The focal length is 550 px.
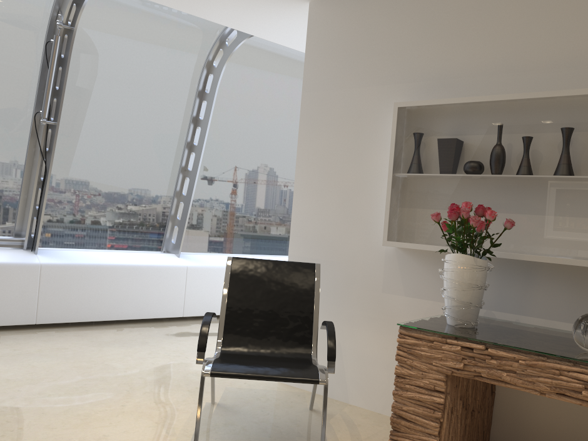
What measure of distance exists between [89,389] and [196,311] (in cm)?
265

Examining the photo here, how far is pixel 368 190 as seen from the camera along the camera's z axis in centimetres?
383

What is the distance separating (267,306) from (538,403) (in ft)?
5.47

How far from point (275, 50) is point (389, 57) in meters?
2.79

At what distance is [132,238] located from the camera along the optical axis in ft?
20.8

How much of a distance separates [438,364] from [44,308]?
4071 millimetres

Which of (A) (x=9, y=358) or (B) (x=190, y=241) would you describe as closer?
(A) (x=9, y=358)

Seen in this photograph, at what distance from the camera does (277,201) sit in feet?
24.2

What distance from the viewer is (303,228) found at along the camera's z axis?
13.6 ft

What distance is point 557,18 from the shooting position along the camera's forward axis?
312 cm

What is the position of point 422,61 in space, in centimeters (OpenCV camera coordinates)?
(84, -104, 362)

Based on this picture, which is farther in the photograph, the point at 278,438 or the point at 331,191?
the point at 331,191

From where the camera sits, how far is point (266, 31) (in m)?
4.97

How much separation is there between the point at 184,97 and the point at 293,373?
4.07 metres

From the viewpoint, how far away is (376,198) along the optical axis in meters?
3.78

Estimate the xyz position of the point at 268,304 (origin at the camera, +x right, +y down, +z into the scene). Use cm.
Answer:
(-17, 53, 354)

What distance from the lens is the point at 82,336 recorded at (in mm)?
5184

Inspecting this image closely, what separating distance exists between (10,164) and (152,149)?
4.62 feet

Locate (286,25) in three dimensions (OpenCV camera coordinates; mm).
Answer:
(-61, -1679, 4768)

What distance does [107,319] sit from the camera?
5707 mm

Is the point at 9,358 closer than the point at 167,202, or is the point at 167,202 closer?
the point at 9,358

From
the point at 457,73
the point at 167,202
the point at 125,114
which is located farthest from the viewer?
the point at 167,202

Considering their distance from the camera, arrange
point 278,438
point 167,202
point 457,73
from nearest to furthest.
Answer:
1. point 278,438
2. point 457,73
3. point 167,202
